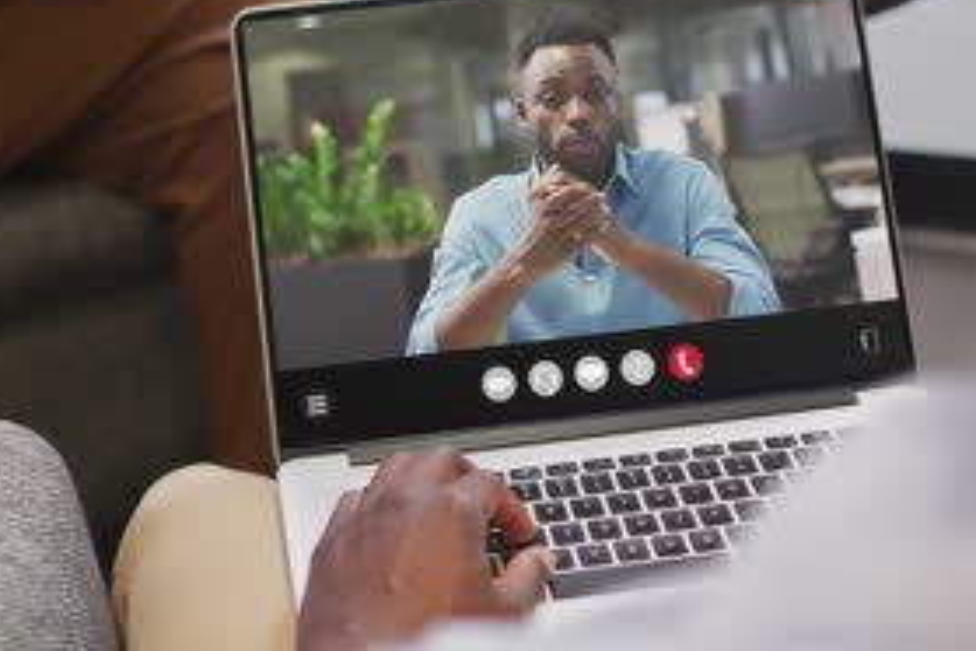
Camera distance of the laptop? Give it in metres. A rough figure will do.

1.6

